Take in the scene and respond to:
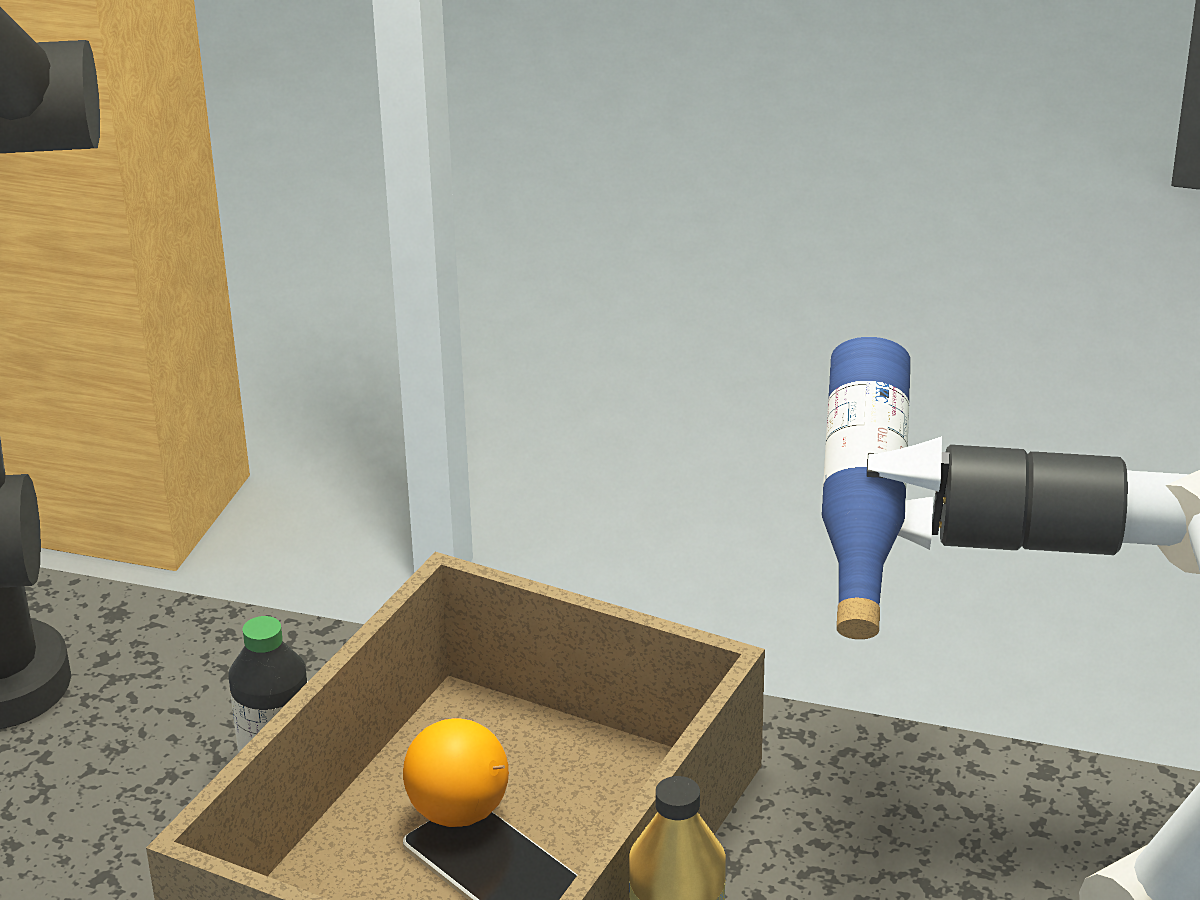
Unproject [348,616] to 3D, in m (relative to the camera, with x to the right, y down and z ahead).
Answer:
(-0.362, 0.240, 3.321)

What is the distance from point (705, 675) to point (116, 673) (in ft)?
1.719

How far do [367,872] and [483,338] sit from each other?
2.268m

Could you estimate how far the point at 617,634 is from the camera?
1.856m

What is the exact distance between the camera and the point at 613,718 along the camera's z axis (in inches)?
75.06

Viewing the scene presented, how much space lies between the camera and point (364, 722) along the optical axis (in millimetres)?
1855

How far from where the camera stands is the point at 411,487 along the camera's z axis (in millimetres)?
3295

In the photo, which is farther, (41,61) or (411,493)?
(411,493)

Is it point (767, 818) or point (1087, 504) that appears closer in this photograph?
point (1087, 504)

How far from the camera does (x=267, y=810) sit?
68.74 inches

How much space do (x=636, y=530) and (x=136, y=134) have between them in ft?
3.135

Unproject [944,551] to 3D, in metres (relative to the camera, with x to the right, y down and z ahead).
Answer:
(0.512, 0.151, 3.433)

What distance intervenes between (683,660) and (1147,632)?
1.593m

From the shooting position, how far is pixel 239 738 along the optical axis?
6.047 ft

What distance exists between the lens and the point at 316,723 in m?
1.783

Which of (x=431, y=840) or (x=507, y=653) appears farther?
(x=507, y=653)

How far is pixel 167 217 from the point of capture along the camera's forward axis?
3.215m

